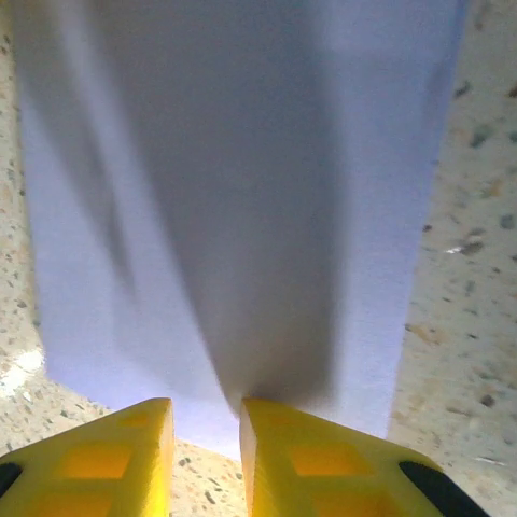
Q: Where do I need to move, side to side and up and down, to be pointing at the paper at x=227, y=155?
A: Just 0.4 centimeters to the right and 5.5 centimeters up.
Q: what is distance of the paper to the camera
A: 8.1 centimeters.
